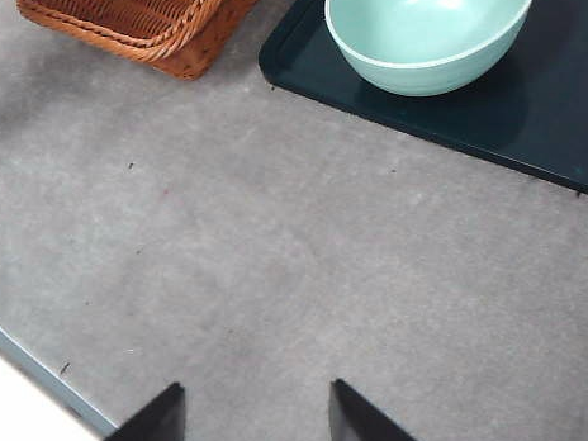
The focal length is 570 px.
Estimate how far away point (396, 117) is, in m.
0.37
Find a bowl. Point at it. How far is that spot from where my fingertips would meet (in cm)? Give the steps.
Where the fingertips would meet: pixel (259, 400), depth ≈ 12.3 cm
Bowl: pixel (428, 19), depth ≈ 38.7 cm
Forward = object depth − fingertip depth = 38.7 − 12.3 = 26.4 cm
Right of the fingertips ≈ 11.6 cm
Down from the fingertips ≈ -19.4 cm
Total distance = √(forward² + right² + down²) = √(26.4² + 11.6² + (-19.4)²) = 34.8 cm
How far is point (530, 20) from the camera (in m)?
0.37
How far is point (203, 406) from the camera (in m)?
0.34
